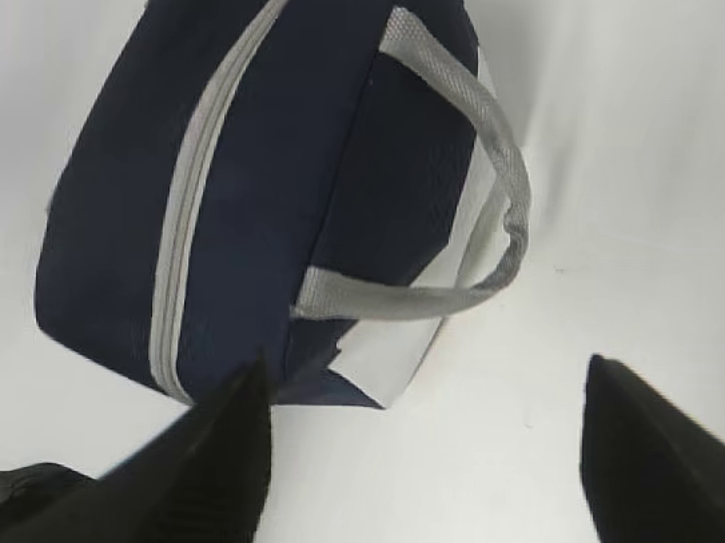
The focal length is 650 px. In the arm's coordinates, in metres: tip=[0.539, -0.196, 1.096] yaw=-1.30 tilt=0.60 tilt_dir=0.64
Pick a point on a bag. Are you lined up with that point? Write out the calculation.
Bag: at (282, 151)
Where the gripper would land if lowered straight down: (534, 371)
Offset right in the image ≈ -0.080 m
Offset up in the image ≈ 0.089 m
Image right, in the arm's axes = (cos(yaw), sin(yaw)) = (cos(-1.30), sin(-1.30)) = (0.267, -0.964)
Image up, in the arm's axes = (-sin(yaw), cos(yaw)) = (0.964, 0.267)
Move = offset right * image right + offset up * image up = -0.080 * (0.267, -0.964) + 0.089 * (0.964, 0.267) = (0.064, 0.101) m
New position = tip + move = (0.539, -0.196) + (0.064, 0.101) = (0.603, -0.095) m
Distance to move = sqrt(0.064^2 + 0.101^2) = 0.120 m
Lined up (within 0.02 m)? 0.120 >= 0.02, so no
